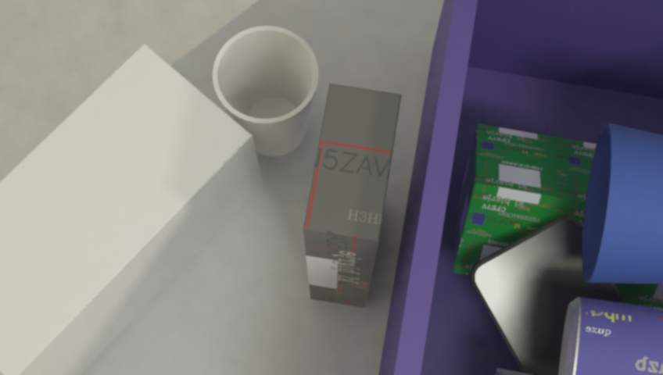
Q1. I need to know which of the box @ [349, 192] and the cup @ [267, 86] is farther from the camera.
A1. The cup.

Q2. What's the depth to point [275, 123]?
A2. 59.6 centimetres.

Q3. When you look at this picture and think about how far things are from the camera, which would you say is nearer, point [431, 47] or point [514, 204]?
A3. Point [514, 204].

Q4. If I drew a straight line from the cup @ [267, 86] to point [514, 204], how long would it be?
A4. 20.6 centimetres.

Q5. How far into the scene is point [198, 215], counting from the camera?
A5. 60.9 centimetres.

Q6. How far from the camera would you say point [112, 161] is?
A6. 57.9 centimetres.

